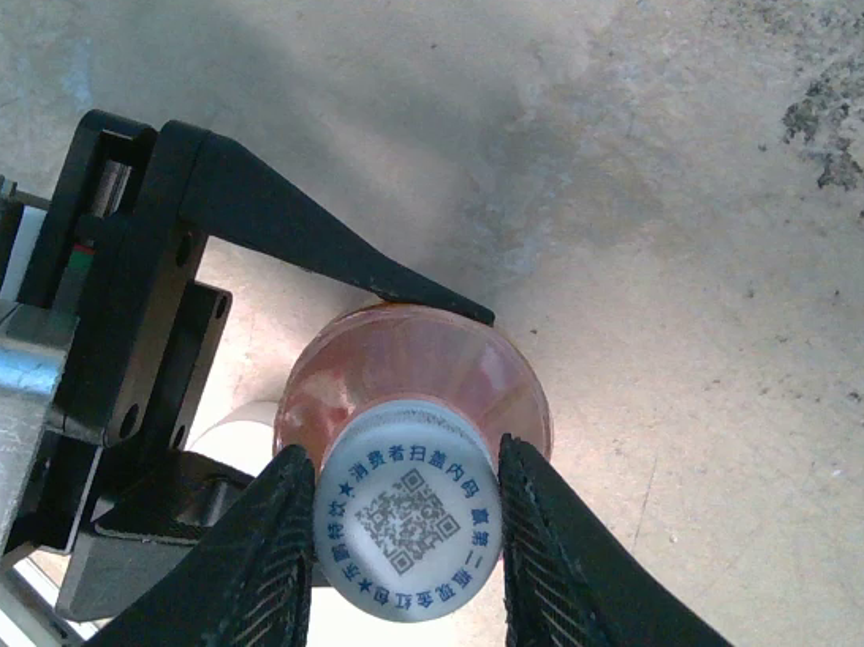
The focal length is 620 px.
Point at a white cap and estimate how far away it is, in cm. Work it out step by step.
Position in the image: (405, 513)
Edge pixels: (314, 510), (500, 510)
Apparent size = 500 − 314 = 186 px
Real size ≈ 2.7 cm
Distance = focal length × real size / apparent size = 620 × 2.7 / 186 = 9.0 cm
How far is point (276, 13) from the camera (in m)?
0.29
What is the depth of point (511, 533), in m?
0.09
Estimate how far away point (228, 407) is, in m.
0.28
